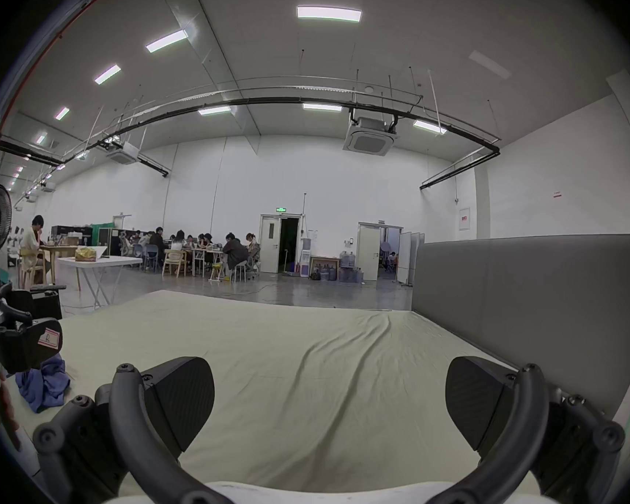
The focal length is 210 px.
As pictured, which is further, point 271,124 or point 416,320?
point 271,124

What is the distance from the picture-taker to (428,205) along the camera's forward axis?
7.488 meters

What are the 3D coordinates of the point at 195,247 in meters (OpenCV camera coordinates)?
(-3.459, -0.164, 5.447)

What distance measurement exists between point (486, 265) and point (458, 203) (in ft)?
28.133

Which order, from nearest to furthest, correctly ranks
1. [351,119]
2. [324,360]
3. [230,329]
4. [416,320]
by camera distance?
[324,360] < [230,329] < [416,320] < [351,119]

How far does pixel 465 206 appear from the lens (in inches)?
266.42

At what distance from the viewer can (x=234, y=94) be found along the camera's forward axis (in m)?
4.536

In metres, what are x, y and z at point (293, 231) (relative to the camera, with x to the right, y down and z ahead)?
(-0.808, -0.765, 7.663)

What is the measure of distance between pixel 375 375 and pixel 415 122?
7280 millimetres

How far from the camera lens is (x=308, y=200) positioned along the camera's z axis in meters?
7.494

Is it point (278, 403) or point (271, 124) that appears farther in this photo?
point (271, 124)

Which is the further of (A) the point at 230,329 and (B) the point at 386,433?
(A) the point at 230,329

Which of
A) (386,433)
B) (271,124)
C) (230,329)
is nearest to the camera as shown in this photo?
(386,433)

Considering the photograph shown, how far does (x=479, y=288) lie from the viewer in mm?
750

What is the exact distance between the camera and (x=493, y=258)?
2.225 feet

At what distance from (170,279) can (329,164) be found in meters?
6.504

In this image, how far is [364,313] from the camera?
129.6 cm

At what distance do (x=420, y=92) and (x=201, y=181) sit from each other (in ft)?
26.794

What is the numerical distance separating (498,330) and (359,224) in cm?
709.4

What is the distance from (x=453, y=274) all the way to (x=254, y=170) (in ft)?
25.917

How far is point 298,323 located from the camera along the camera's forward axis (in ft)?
3.427

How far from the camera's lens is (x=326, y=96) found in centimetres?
485.7

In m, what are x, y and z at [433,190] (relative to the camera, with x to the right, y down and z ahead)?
(4.847, -2.618, 7.479)
